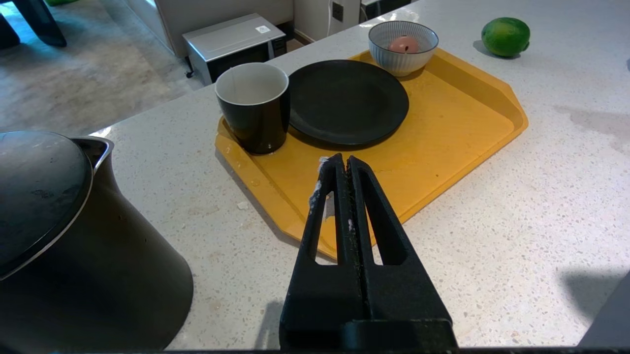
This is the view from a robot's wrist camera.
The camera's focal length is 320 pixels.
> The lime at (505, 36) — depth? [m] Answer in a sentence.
In camera coordinates, the lime at (505, 36) has a depth of 0.570 metres.
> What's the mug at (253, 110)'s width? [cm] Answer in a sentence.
The real-world width of the mug at (253, 110) is close to 8.5 centimetres.
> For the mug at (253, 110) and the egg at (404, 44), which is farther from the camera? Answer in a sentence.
In this photo, of the mug at (253, 110) and the egg at (404, 44), the more distant one is the egg.
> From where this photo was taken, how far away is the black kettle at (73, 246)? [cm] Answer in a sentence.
The distance between the lens and the black kettle at (73, 246) is 17.6 centimetres.
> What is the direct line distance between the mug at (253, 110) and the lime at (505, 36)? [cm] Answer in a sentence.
As the crow flies, the mug at (253, 110) to the lime at (505, 36) is 49.3 centimetres.
